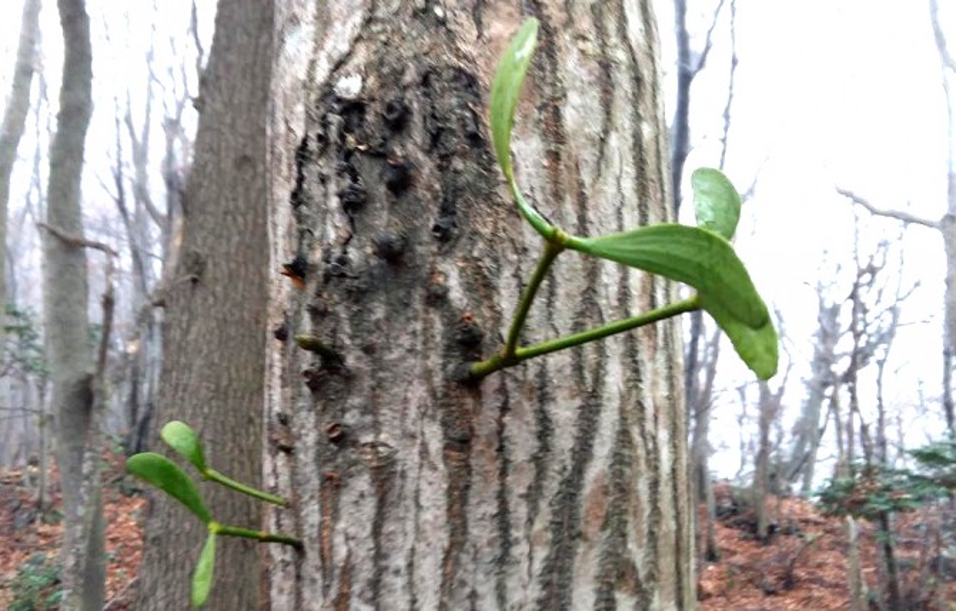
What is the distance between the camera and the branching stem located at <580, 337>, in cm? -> 39cm
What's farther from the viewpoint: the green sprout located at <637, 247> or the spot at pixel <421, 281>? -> the spot at pixel <421, 281>
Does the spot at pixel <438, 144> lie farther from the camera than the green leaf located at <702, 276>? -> yes
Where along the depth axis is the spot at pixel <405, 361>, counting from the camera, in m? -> 0.44m
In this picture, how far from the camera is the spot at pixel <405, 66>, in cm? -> 46cm
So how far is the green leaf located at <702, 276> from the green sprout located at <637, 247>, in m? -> 0.02m
